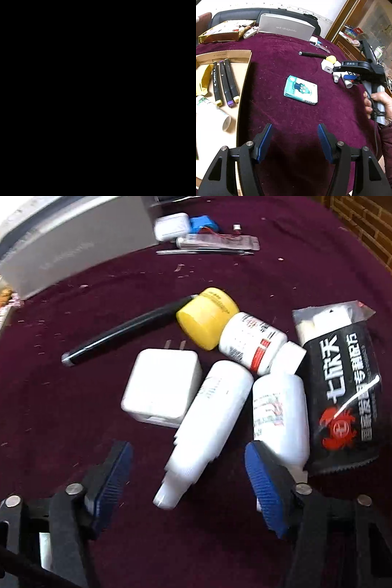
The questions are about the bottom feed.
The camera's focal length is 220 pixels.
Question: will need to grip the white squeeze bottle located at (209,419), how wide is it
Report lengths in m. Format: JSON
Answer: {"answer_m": 0.028}

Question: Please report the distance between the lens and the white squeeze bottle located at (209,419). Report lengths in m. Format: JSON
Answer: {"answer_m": 0.126}

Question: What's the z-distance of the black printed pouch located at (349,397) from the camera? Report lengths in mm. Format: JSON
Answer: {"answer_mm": 107}

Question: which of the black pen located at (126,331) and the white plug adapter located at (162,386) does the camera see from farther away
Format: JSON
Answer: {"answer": "black pen"}

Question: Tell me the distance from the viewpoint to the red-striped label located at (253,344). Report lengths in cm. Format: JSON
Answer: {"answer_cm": 14.1}

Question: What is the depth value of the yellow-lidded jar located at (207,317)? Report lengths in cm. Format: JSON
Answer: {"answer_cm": 15.6}

